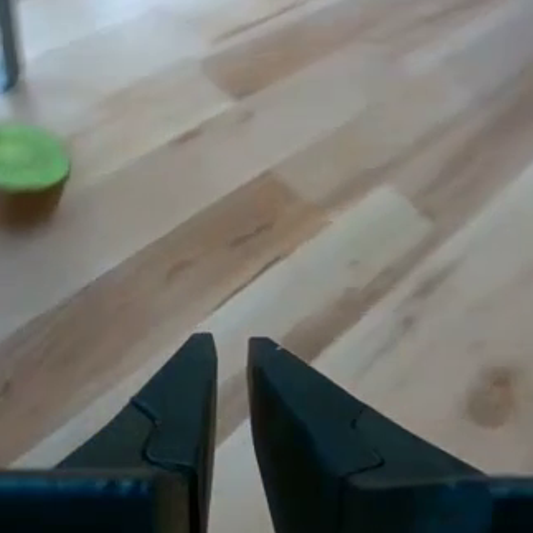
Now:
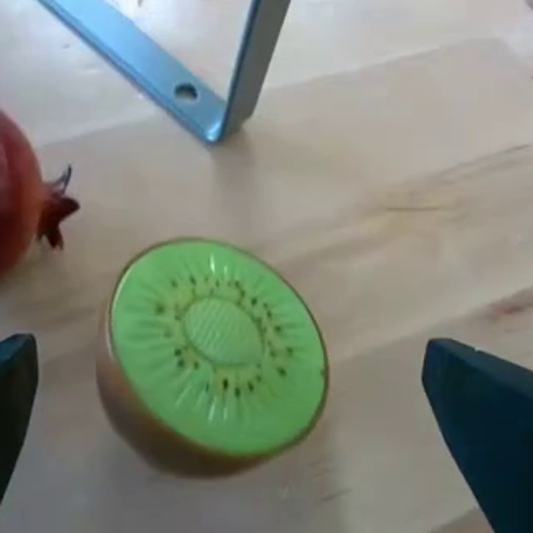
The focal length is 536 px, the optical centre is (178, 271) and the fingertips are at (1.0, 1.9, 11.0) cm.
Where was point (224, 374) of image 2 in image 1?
[21, 165]
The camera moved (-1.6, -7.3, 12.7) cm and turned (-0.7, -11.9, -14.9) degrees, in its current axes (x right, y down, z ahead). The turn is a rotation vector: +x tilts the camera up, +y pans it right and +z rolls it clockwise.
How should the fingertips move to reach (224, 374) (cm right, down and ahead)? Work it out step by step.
Match in image 1: (21, 165)
Lens distortion: small
Corrected for the turn = (21, 165) rotated by (0.7, 11.9, 14.9) degrees = (167, 140)
Parallax in y = 140 - 374 = -234 px
Pixels from centre = 140 - 271 = -131 px
Depth = (focal length · move down - pixels from centre · move ahead) / parallax = (536 · (-7.3) - (-131) · 12.7) / (-234) = (-3912.8 - (-1663.7)) / (-234) = -2249.1 / (-234) = 9.6 cm
Right of the camera = (x - centre x) · depth / focal length = (224 - 178) · 9.6 / 536 = 0.8 cm
Down from the camera = (y - centre y) · depth / focal length = (374 - 271) · 9.6 / 536 = 1.8 cm
From the fingertips = (right, down, depth) - fingertips = (0.8, 1.8, 9.6) - (1.0, 1.9, 11.0) = (-0.2, -0.1, -1.4) cm
Would closing now pinch that exact spot? yes
